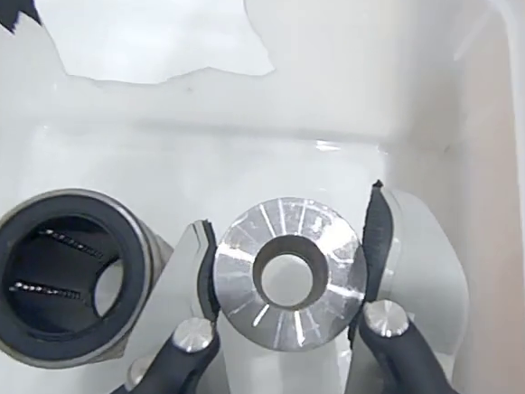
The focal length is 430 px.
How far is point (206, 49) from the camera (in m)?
0.15
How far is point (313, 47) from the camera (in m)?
0.15
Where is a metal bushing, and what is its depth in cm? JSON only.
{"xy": [69, 269], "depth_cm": 16.0}
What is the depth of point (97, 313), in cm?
18.4
